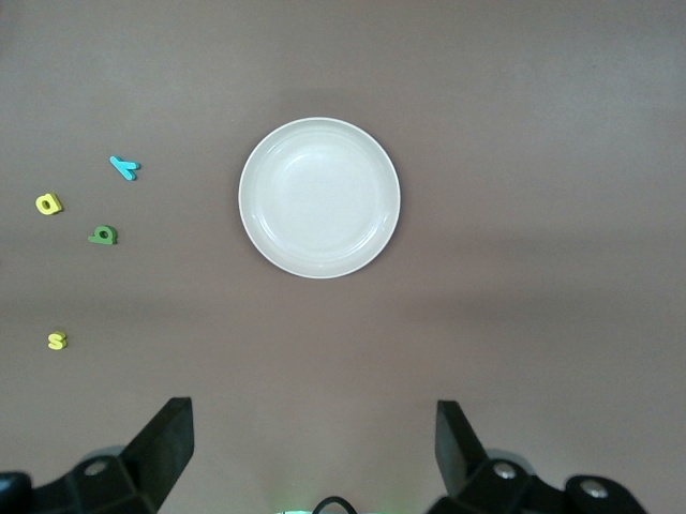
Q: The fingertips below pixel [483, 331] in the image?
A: yes
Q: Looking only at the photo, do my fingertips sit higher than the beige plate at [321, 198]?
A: no
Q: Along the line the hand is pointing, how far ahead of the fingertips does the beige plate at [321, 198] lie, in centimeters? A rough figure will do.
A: 38cm
